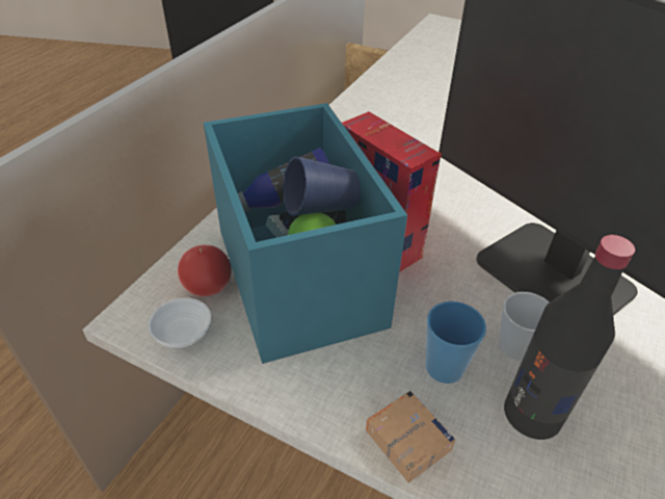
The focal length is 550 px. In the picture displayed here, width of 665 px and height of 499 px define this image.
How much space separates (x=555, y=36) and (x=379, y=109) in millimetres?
612

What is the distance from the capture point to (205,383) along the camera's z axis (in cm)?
75.0

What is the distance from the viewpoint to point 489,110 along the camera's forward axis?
0.88m

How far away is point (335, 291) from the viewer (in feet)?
2.38

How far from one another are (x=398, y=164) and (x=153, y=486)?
1.15 meters

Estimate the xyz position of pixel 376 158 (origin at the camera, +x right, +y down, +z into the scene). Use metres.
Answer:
(0.066, -0.136, 0.818)

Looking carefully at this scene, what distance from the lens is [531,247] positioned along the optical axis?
0.95m

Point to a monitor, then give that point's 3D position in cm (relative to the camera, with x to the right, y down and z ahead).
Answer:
(564, 134), at (33.2, -16.4, 78.3)

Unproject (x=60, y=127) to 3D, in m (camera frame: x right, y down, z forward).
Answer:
(-0.475, -0.213, 0.957)

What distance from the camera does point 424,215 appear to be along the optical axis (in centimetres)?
86.2

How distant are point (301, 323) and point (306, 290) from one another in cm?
6.4

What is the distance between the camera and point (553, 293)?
0.87 m

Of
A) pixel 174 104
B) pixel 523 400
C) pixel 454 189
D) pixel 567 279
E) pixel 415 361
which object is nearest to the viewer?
pixel 523 400

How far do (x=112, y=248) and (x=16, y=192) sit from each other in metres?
0.28

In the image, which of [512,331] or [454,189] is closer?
[512,331]

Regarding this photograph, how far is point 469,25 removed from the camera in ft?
2.76

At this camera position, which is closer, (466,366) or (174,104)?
(466,366)

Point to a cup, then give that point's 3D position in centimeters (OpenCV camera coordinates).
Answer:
[319,187], at (-1.7, -8.2, 72.9)

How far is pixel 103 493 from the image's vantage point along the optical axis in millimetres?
1431
